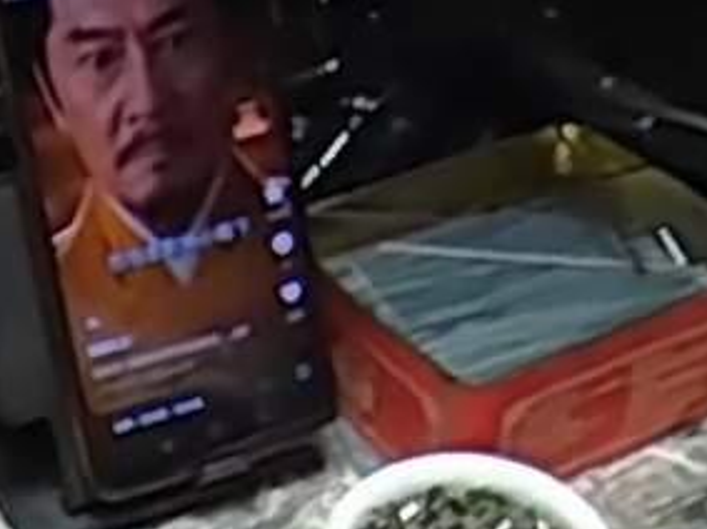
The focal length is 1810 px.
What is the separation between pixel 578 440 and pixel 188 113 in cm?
14.6

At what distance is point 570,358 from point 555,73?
0.116m

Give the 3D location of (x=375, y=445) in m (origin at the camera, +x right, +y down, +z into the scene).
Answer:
(0.007, 0.054, 0.539)

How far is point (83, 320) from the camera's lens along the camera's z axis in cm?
48.3

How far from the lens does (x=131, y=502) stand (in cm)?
49.9

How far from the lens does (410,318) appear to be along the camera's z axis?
0.559m

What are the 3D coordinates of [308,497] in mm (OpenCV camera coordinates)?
(-13, 68, 529)

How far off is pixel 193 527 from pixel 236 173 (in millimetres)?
102

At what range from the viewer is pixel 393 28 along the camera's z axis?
0.661 m

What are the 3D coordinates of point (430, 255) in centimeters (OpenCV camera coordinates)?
(2.4, -0.3, 58.2)

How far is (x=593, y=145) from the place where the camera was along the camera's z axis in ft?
1.989

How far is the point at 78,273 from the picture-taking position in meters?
0.480

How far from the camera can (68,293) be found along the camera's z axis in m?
0.481

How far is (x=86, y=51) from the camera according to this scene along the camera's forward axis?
47.4 centimetres

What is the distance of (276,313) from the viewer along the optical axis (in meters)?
0.511

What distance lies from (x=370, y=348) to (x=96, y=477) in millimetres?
88

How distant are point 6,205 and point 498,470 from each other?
5.93 inches
